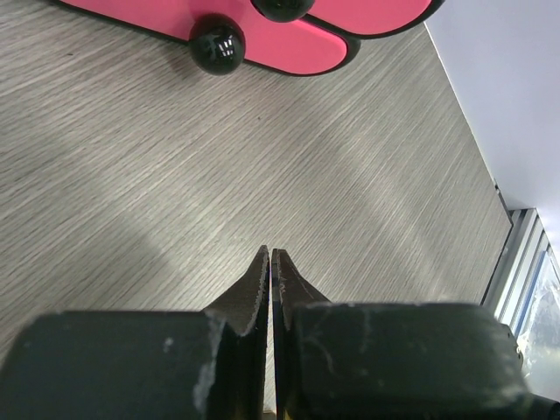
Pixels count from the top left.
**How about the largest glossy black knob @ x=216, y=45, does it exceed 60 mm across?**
no

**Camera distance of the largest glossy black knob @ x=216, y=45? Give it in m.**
0.18

